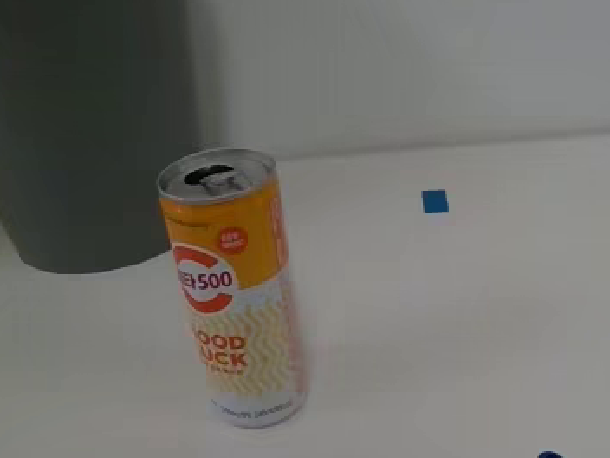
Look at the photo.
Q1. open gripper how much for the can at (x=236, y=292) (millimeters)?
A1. 48 millimeters

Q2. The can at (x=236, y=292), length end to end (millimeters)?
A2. 137 millimeters

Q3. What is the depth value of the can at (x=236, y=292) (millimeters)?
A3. 297 millimeters

